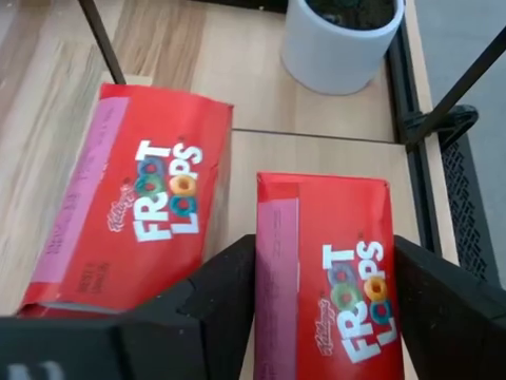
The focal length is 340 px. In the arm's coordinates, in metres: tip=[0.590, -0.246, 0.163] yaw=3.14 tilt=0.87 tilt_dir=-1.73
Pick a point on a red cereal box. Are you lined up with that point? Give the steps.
Red cereal box: at (335, 285)
Where the gripper would land, going straight down: (322, 250)
Gap right in the image ≈ -0.002 m
Gap up in the image ≈ -0.014 m
Image right, in the arm's axes = (cos(yaw), sin(yaw)) = (cos(3.14), sin(3.14)) = (-1.000, 0.002)
Image up, in the arm's axes = (-sin(yaw), cos(yaw)) = (-0.002, -1.000)
Move = gap right * image right + gap up * image up = -0.002 * (-1.000, 0.002) + (-0.014) * (-0.002, -1.000) = (0.002, 0.014) m
Target = tip + move = (0.590, -0.246) + (0.002, 0.014) = (0.592, -0.232) m
Length of the move = sqrt(0.002^2 + 0.014^2) = 0.014 m
Lined up (within 0.02 m)? 0.014 < 0.02, so yes
